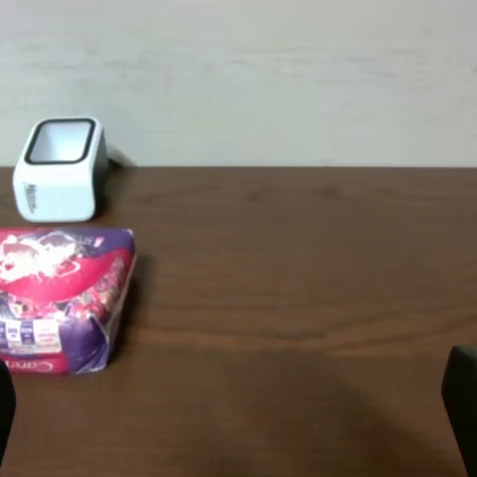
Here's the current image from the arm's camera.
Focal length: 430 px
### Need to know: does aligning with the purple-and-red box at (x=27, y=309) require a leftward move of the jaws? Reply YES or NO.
YES.

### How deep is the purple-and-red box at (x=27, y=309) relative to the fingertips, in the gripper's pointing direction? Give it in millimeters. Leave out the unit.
163

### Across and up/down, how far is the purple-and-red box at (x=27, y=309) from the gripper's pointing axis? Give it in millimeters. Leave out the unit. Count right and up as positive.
-127, -89

